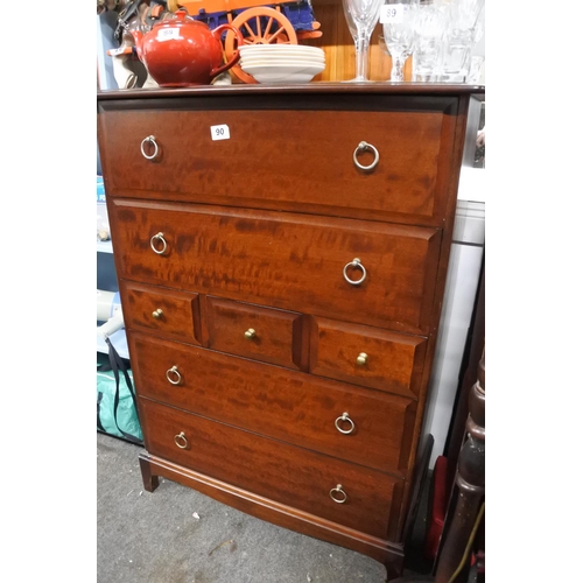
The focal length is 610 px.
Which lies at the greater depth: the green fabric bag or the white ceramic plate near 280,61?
green fabric bag

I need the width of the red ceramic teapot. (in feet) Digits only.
0.8

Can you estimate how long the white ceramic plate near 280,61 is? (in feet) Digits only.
0.6

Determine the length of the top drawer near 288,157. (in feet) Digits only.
2.4

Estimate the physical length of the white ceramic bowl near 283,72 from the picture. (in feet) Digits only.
0.6

